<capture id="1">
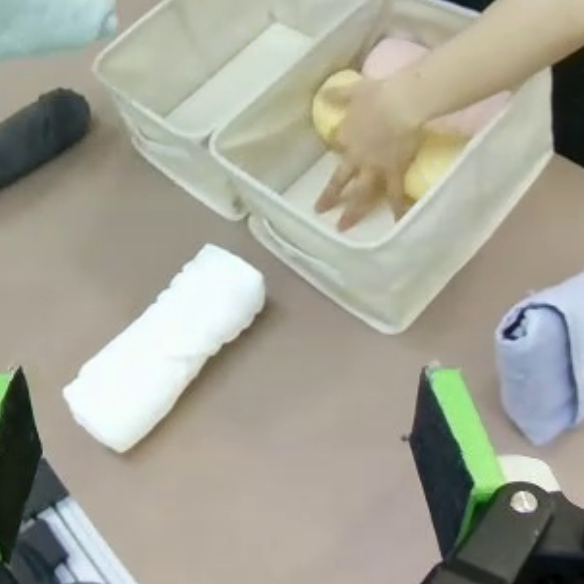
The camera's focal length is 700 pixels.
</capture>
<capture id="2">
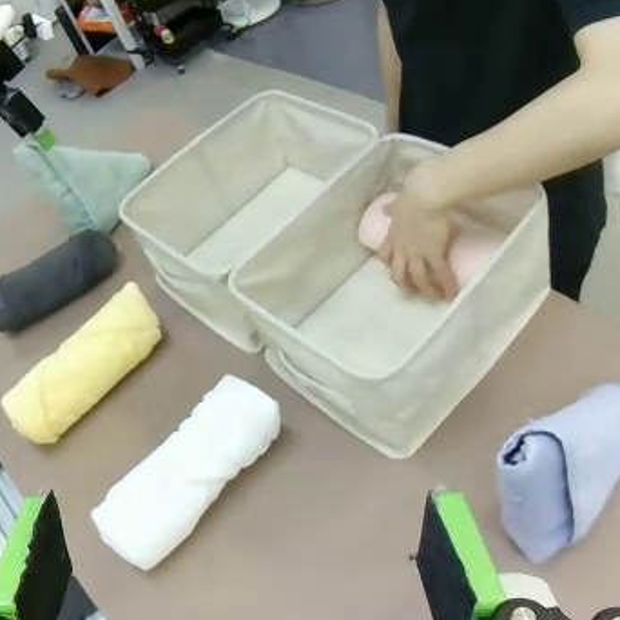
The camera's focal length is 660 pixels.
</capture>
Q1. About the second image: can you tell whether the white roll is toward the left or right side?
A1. left

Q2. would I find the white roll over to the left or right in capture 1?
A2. left

